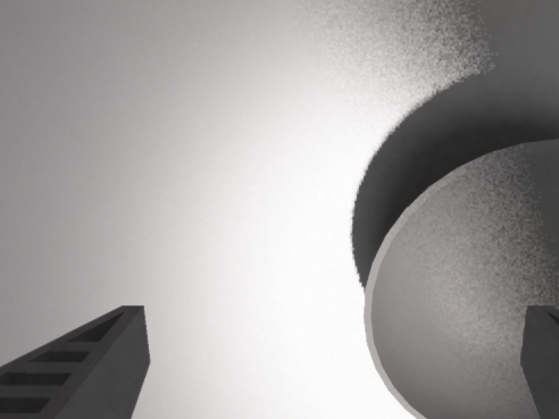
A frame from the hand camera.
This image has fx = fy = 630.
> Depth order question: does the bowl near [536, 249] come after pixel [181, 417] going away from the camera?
no
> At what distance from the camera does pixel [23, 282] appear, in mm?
290 mm
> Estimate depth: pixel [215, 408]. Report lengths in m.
0.31 m
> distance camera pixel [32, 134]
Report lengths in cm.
26 cm
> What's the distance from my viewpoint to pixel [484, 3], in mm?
228 mm
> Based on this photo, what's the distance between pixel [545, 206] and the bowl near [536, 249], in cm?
2 cm
